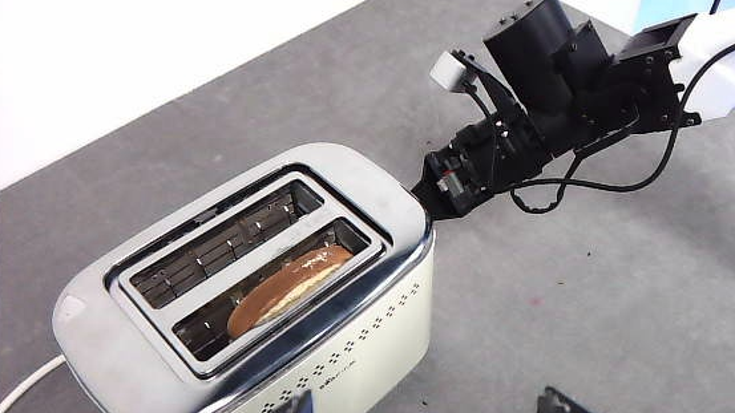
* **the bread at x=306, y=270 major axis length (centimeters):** 10
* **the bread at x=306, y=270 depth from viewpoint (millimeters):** 415
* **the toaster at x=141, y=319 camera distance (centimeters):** 39
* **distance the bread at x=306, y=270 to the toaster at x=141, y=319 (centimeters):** 11
